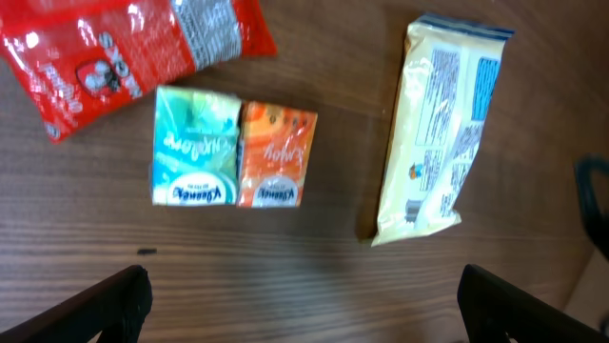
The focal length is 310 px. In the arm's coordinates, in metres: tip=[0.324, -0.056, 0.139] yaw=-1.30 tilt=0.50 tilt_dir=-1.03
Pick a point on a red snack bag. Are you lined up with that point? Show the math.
Red snack bag: pixel (91, 51)
Spot straight below the gripper: (215, 171)
Offset right in the picture ≈ -0.055 m
Offset up in the picture ≈ 0.069 m
Picture right, in the arm's axes = (cos(yaw), sin(yaw)) = (cos(-1.30), sin(-1.30)) = (0.267, -0.964)
Picture up, in the arm's axes = (-sin(yaw), cos(yaw)) = (0.964, 0.267)
Move = offset right × picture right + offset up × picture up = -0.055 × (0.267, -0.964) + 0.069 × (0.964, 0.267) = (0.052, 0.071) m
Goal = tip + move = (0.324, -0.056) + (0.052, 0.071) = (0.376, 0.015) m
Distance to move = √(0.052² + 0.071²) = 0.088 m
Lined up (within 0.02 m)? 0.088 ≥ 0.02, so no
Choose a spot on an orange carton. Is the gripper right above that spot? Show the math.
Orange carton: pixel (278, 127)
Spot straight below the gripper: (215, 171)
Offset right in the picture ≈ 0.046 m
Offset up in the picture ≈ 0.024 m
Picture right, in the arm's axes = (cos(yaw), sin(yaw)) = (cos(-1.30), sin(-1.30)) = (0.267, -0.964)
Picture up, in the arm's axes = (-sin(yaw), cos(yaw)) = (0.964, 0.267)
Move = offset right × picture right + offset up × picture up = 0.046 × (0.267, -0.964) + 0.024 × (0.964, 0.267) = (0.035, -0.038) m
Goal = tip + move = (0.324, -0.056) + (0.035, -0.038) = (0.359, -0.094) m
Distance to move = √(0.035² + (-0.038)²) = 0.052 m
Lined up (within 0.02 m)? 0.052 ≥ 0.02, so no
